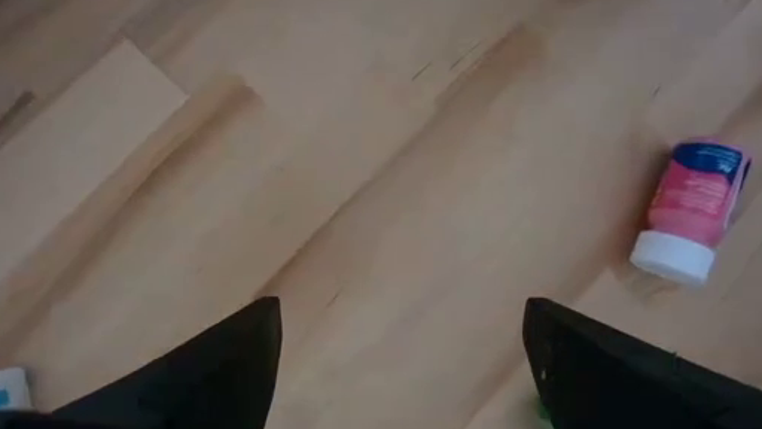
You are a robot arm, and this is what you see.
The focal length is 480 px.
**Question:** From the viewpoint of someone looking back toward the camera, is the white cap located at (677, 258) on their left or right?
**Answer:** Left

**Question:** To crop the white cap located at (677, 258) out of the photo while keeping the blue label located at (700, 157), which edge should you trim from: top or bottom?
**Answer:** Bottom

